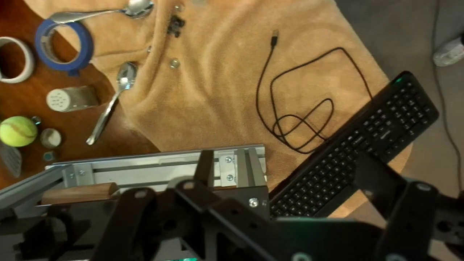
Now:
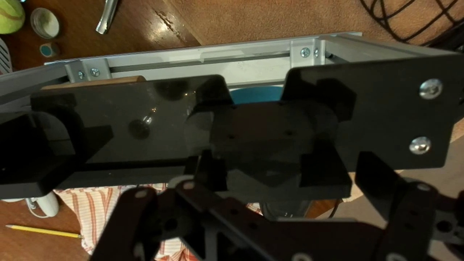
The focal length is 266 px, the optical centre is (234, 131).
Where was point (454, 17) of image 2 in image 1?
[324, 136]
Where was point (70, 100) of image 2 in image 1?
[68, 206]
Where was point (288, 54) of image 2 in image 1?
[218, 160]
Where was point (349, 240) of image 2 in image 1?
on the gripper
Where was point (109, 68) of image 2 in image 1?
[93, 169]
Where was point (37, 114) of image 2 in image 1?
[50, 219]
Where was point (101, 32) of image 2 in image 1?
[90, 143]
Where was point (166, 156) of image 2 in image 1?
hidden
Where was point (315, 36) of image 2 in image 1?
[235, 149]
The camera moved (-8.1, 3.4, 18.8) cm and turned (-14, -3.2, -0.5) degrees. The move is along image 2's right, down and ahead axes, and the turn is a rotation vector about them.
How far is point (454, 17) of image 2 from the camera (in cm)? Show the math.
Same point in image 1: (324, 136)
Lens distortion: small
Corrected for the turn = (324, 136) rotated by (14, 3.2, 0.5) degrees = (344, 70)
Parallax in x = 344 - 454 = -110 px
Pixels from centre = 344 - 234 = 110 px
Depth = (focal length * move right - pixels from centre * move ahead) / parallax = (266 * (-8.1) - 110 * 18.8) / (-110) = (-2154.6 - 2068) / (-110) = -4222.6 / (-110) = 38.4 cm
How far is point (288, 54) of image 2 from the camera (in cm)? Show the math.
Same point in image 1: (218, 160)
Lens distortion: small
Corrected for the turn = (218, 160) rotated by (14, 3.2, 0.5) degrees = (233, 95)
Parallax in x = 233 - 288 = -55 px
Pixels from centre = 233 - 234 = -1 px
Depth = (focal length * move right - pixels from centre * move ahead) / parallax = (266 * (-8.1) - (-1) * 18.8) / (-55) = (-2154.6 - (-18.8)) / (-55) = -2135.8 / (-55) = 38.8 cm
